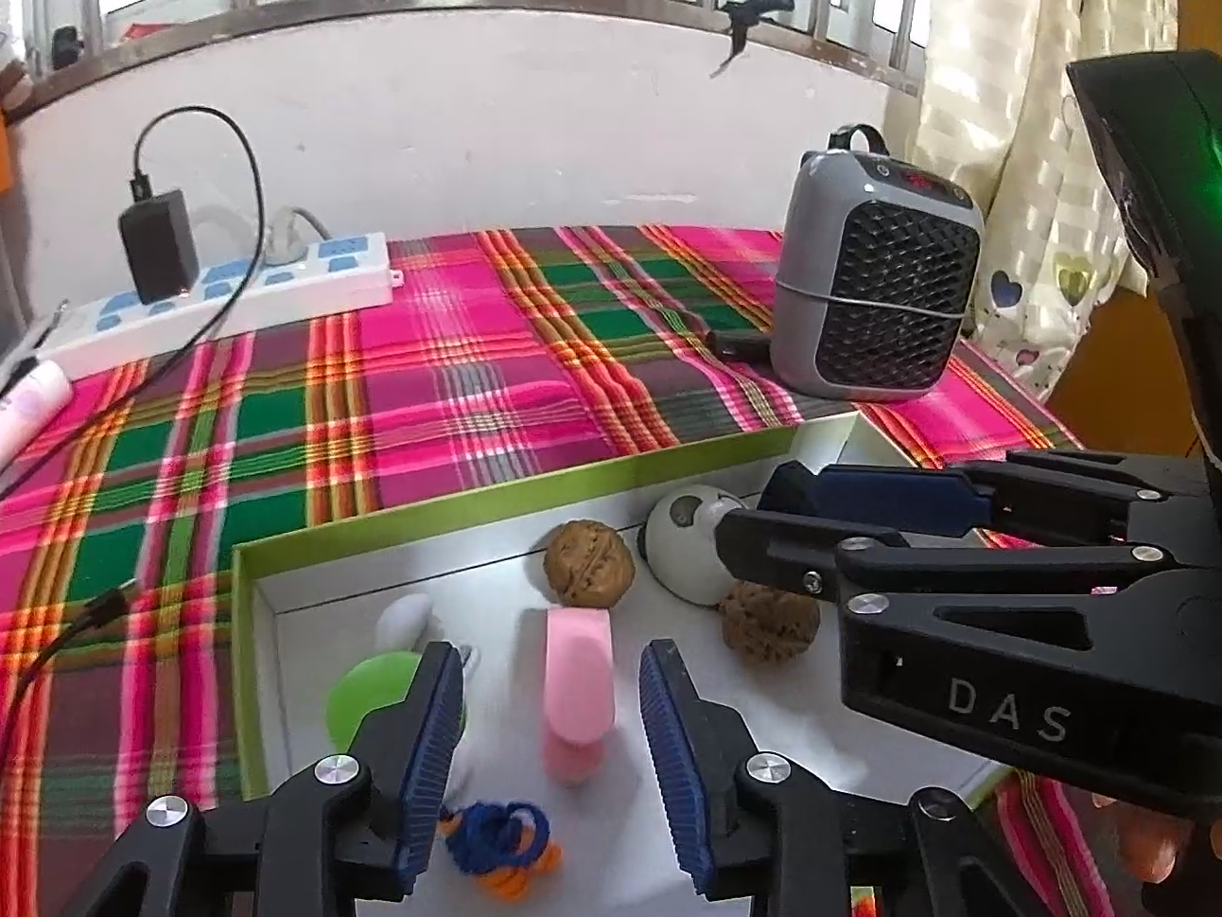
> Of the white round gadget at (x=678, y=537) and the pink clip at (x=578, y=636), which is a longer way from the camera? Use a full sentence.
Between the pink clip at (x=578, y=636) and the white round gadget at (x=678, y=537), the one that lies farther from the camera is the white round gadget.
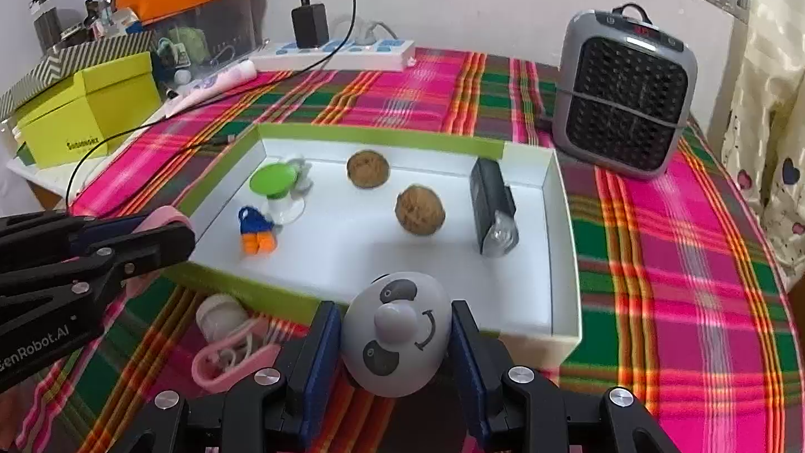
> Of the green box at (x=107, y=97) and the grey panda-face ball at (x=396, y=327), which is a longer way from the camera? Use a full sentence.
Between the grey panda-face ball at (x=396, y=327) and the green box at (x=107, y=97), the one that lies farther from the camera is the green box.
